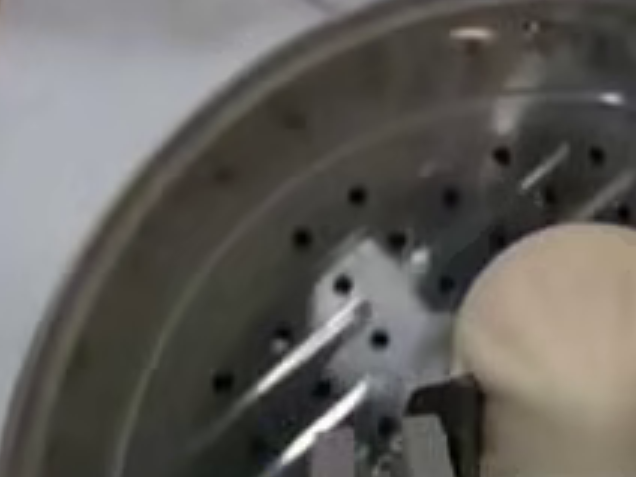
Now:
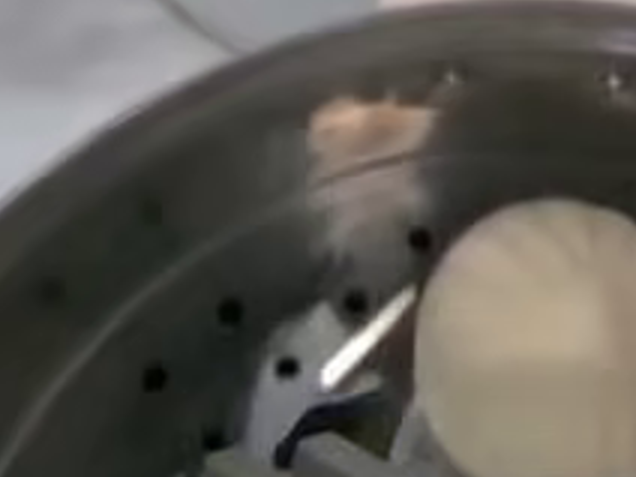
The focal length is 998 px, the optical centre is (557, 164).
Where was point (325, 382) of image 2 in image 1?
[423, 249]
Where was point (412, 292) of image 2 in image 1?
[496, 194]
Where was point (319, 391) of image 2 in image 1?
[418, 255]
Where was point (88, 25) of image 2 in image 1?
out of view
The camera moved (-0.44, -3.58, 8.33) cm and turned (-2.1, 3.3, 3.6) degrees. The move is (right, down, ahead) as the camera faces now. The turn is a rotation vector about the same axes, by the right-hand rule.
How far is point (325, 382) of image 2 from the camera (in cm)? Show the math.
In image 1: (423, 249)
Lens distortion: small
With the camera's turn undone = (423, 249) rotated by (2.1, -3.3, -3.6) degrees = (369, 223)
Parallax in y = 223 - 382 = -159 px
Pixels from centre = 223 - 164 = 59 px
Depth = (focal length · move down - pixels from centre · move ahead) / parallax = (998 · (-3.58) - 59 · 8.33) / (-159) = (-3572.84 - 491.47) / (-159) = -4064.31 / (-159) = 25.6 cm
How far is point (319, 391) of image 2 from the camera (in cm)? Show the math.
In image 1: (418, 255)
Lens distortion: small
With the camera's turn undone = (418, 255) rotated by (2.1, -3.3, -3.6) degrees = (364, 229)
Parallax in y = 229 - 391 = -162 px
Pixels from centre = 229 - 164 = 65 px
Depth = (focal length · move down - pixels from centre · move ahead) / parallax = (998 · (-3.58) - 65 · 8.33) / (-162) = (-3572.84 - 541.45) / (-162) = -4114.29 / (-162) = 25.4 cm
